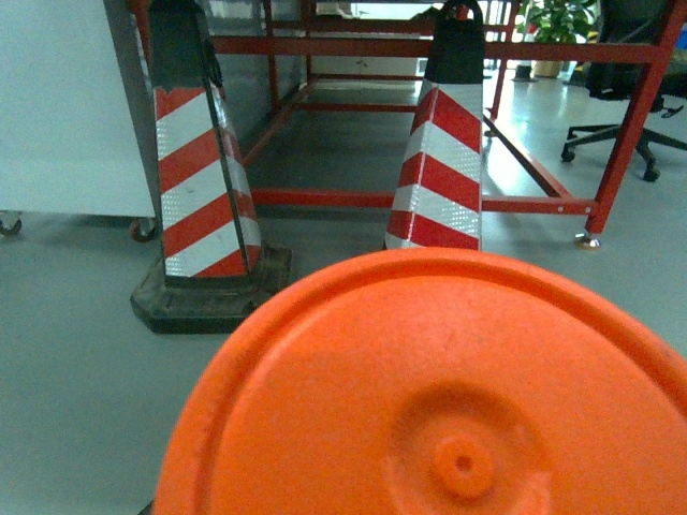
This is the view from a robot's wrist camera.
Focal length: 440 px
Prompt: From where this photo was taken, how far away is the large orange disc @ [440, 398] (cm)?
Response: 8.2 centimetres or so.

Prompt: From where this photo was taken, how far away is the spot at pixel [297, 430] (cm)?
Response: 8.4 centimetres or so.

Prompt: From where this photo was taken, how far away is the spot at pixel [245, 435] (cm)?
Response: 8.4 centimetres or so.

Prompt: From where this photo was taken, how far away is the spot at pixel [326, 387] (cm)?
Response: 8.8 centimetres or so.

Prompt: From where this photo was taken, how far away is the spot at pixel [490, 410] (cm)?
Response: 8.0 centimetres or so.

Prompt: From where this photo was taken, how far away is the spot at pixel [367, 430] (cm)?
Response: 8.1 centimetres or so.

